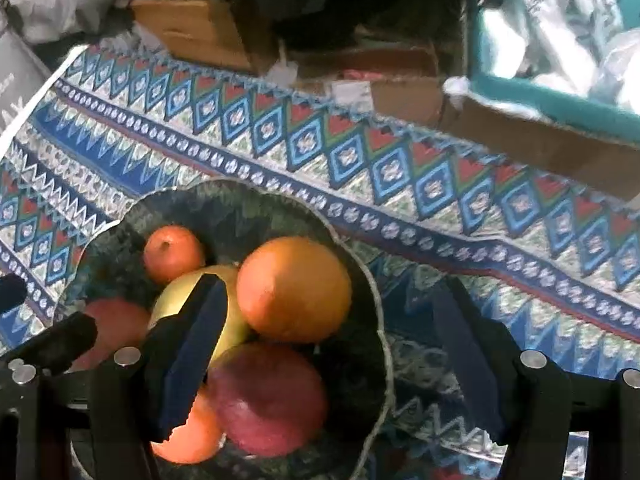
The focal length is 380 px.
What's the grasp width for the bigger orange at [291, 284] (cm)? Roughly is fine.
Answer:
approximately 6 cm
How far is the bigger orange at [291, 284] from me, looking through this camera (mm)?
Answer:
approximately 193 mm
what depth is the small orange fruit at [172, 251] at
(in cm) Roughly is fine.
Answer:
approximately 24 cm
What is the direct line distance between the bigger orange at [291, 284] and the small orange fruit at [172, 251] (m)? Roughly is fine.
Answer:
approximately 0.10 m
